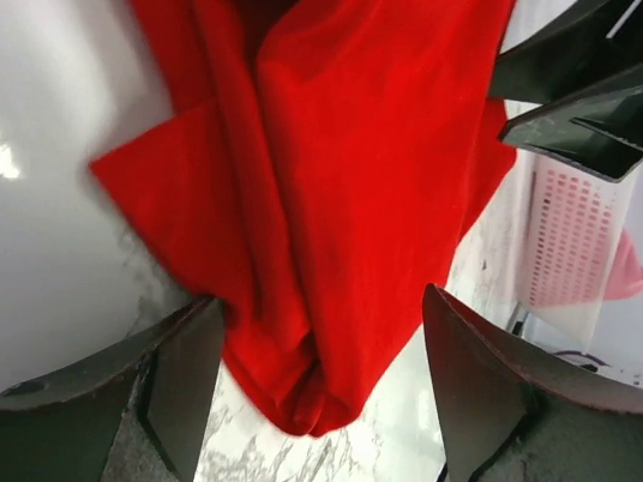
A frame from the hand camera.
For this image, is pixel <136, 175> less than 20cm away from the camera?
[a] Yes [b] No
a
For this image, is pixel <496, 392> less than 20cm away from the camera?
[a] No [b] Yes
b
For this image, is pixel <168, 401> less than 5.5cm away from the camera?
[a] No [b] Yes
a
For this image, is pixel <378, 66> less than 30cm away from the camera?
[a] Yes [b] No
a
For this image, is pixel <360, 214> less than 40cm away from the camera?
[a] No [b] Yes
b
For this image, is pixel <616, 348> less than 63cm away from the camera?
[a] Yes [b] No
b
